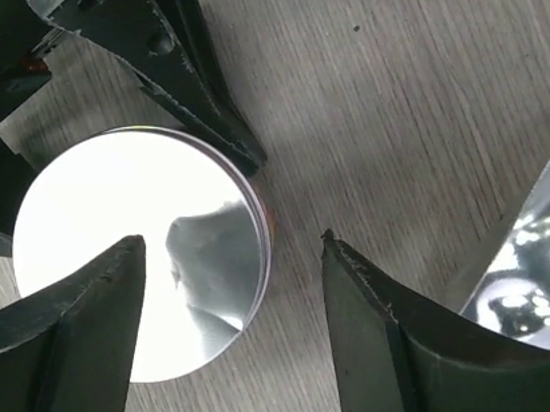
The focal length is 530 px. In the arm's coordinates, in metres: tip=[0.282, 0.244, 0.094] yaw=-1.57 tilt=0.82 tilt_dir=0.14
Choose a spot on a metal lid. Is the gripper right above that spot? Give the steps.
Metal lid: pixel (157, 183)
Going straight down, the gripper lands at: (237, 246)
Error right in the image ≈ -0.026 m
Error up in the image ≈ 0.018 m
Image right, in the arm's axes = (cos(yaw), sin(yaw)) = (cos(-1.57), sin(-1.57)) = (0.001, -1.000)
Image up, in the arm's axes = (-sin(yaw), cos(yaw)) = (1.000, 0.001)
Move = error right · image right + error up · image up = -0.026 · (0.001, -1.000) + 0.018 · (1.000, 0.001) = (0.018, 0.026) m
New position = tip + move = (0.282, 0.244) + (0.018, 0.026) = (0.300, 0.270) m
Distance to move = √(0.018² + 0.026²) = 0.032 m
Lined up (within 0.02 m)? 0.032 ≥ 0.02, so no
